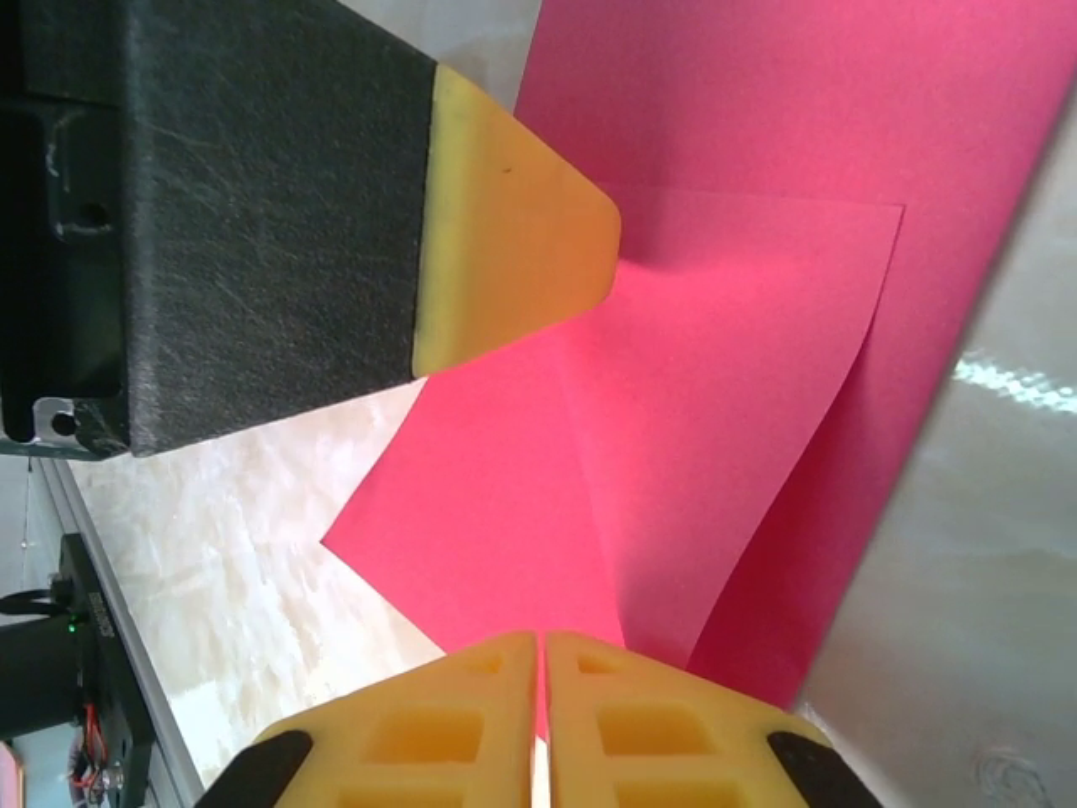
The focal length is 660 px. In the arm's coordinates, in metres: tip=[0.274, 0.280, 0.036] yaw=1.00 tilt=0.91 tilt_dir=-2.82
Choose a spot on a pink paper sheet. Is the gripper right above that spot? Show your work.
Pink paper sheet: pixel (581, 472)
Where the gripper would land: (639, 630)
Error right in the image ≈ -0.014 m
Error up in the image ≈ 0.025 m
Image right, in the arm's axes = (cos(yaw), sin(yaw)) = (cos(1.00), sin(1.00)) = (0.540, 0.841)
Image up, in the arm's axes = (-sin(yaw), cos(yaw)) = (-0.841, 0.540)
Move = error right × image right + error up × image up = -0.014 × (0.540, 0.841) + 0.025 × (-0.841, 0.540) = (-0.029, 0.002) m
Target = tip + move = (0.274, 0.280) + (-0.029, 0.002) = (0.245, 0.282) m
Distance to move = √((-0.029)² + 0.002²) = 0.029 m
Lined up (within 0.02 m)? 0.029 ≥ 0.02, so no
